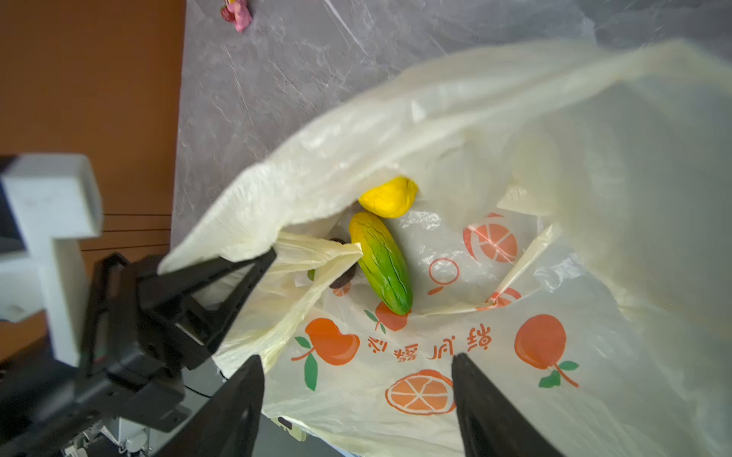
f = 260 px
Which one is deeper in the image, the surface at (137,48) or the surface at (453,29)?
surface at (137,48)
Work out how far the surface at (99,37) is from the camera's viewpoint. (in inches) Just the number.
20.1
Report the depth value at the surface at (194,124). (in inches) Just the number.
22.4
So how far away from us is the surface at (185,183) in this picture, in inches? Just the number.
23.3
